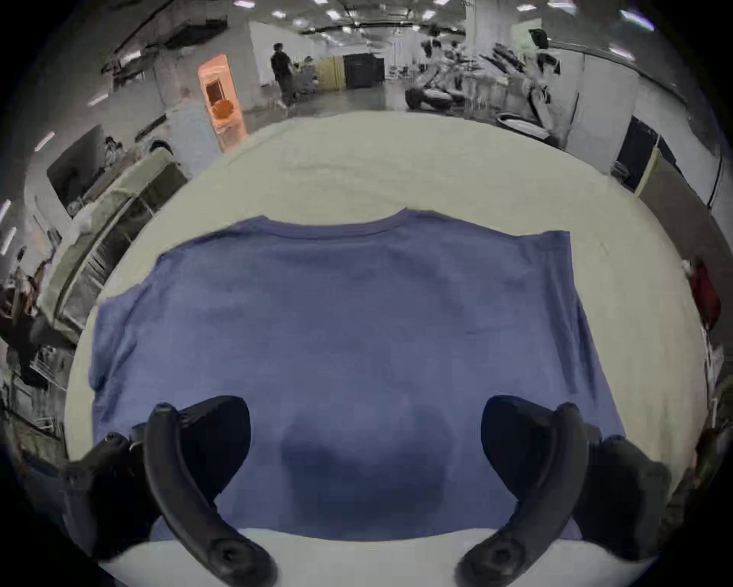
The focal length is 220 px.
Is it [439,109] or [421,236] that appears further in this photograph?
[439,109]

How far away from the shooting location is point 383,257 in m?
0.18

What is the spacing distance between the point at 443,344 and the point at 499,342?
43 millimetres

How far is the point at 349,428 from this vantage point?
0.11 m

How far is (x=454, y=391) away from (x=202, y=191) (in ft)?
1.66

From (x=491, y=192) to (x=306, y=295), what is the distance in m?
0.28

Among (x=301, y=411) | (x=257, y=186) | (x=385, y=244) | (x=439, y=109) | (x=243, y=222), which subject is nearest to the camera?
(x=301, y=411)

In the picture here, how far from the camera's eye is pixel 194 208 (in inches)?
10.96

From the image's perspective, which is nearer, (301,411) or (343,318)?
(301,411)

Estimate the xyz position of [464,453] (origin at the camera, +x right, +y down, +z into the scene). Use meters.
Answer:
(0.057, 0.093, 0.096)

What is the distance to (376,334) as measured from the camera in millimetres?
143

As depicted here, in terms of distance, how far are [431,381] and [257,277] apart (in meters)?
0.16

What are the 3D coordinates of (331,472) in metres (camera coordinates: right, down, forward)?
(-0.020, 0.101, 0.095)

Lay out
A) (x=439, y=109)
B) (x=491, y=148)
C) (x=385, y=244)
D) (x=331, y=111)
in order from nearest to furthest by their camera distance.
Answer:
1. (x=385, y=244)
2. (x=491, y=148)
3. (x=439, y=109)
4. (x=331, y=111)

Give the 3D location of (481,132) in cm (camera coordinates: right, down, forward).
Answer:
(33.0, -46.6, 45.5)

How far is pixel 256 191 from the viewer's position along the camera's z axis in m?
0.27

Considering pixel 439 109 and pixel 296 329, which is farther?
pixel 439 109

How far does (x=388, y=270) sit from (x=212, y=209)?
0.29 metres

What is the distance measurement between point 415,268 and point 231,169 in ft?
1.49

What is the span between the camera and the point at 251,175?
316mm

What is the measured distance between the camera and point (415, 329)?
5.65 inches

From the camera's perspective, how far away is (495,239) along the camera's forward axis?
0.19 meters

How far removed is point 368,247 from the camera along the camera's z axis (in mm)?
189
